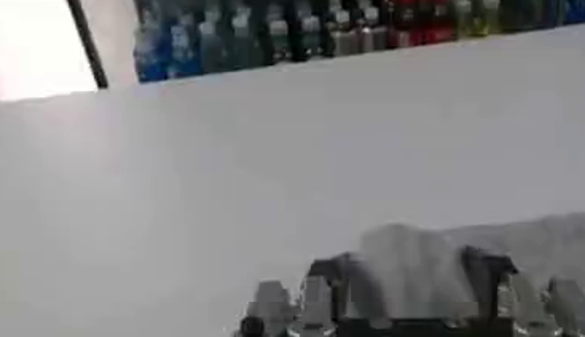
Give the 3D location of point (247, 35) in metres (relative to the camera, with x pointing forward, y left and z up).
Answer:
(1.198, 0.096, 0.298)

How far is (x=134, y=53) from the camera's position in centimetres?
123.8

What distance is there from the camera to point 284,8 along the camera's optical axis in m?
1.20

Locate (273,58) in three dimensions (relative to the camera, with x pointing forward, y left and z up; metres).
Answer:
(1.238, 0.040, 0.257)

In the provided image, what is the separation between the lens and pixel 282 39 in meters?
1.19

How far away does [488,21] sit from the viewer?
3.900 feet

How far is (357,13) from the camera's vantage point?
1.18 m

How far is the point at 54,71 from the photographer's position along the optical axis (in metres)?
1.93

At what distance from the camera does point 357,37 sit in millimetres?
1190

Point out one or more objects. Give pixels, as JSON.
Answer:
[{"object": "cloth", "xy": [416, 273]}]

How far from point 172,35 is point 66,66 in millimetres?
902

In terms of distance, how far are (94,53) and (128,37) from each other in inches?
8.00

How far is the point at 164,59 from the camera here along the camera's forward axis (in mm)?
1204
